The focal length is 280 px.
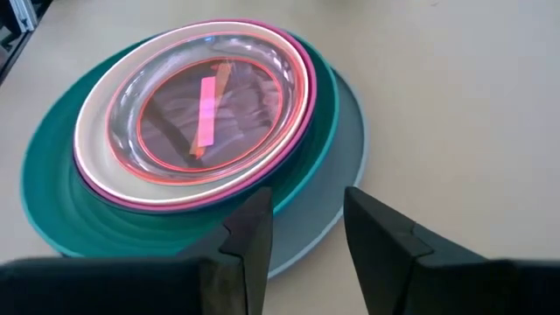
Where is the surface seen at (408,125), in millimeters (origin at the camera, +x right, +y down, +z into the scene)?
(106, -26, 234)

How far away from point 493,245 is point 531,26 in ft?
0.841

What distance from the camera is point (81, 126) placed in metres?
0.221

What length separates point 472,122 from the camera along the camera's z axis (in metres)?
0.228

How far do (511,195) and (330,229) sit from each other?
0.123 metres

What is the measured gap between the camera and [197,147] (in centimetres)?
20.4

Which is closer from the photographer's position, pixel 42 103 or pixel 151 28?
pixel 42 103

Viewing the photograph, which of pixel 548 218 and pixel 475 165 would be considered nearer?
pixel 548 218

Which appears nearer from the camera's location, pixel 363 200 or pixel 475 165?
pixel 363 200

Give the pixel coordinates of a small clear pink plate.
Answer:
[211,105]

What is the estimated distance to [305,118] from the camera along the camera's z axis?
0.188 m

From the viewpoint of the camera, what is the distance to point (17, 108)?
0.323 meters

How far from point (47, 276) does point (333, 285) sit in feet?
0.531

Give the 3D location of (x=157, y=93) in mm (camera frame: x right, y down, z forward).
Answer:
(-104, -54, 241)

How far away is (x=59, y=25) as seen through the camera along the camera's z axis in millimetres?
439

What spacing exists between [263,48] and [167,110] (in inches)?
3.74

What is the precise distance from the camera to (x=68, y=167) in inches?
8.85

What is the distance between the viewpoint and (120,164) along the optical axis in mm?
200
